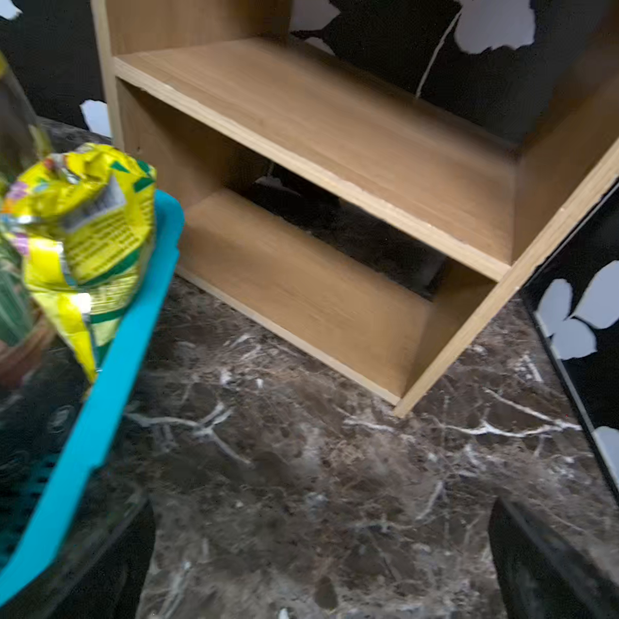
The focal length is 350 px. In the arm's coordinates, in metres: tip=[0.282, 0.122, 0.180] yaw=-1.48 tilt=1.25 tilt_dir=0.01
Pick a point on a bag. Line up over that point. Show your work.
Bag: pixel (82, 225)
Going straight down, the gripper lands at: (253, 609)
Gap right in the picture: about -0.109 m
Gap up in the picture: about 0.104 m
Picture right, in the arm's axes = (cos(yaw), sin(yaw)) = (cos(-1.48), sin(-1.48)) = (0.091, -0.996)
Picture up, in the arm's axes = (-sin(yaw), cos(yaw)) = (0.996, 0.091)
Move = gap right * picture right + gap up * picture up = -0.109 * (0.091, -0.996) + 0.104 * (0.996, 0.091) = (0.094, 0.118) m
Goal = tip + move = (0.282, 0.122) + (0.094, 0.118) = (0.376, 0.240) m
Length of the move = sqrt(0.094^2 + 0.118^2) = 0.151 m
Already lined up (within 0.02 m)? 0.151 >= 0.02, so no
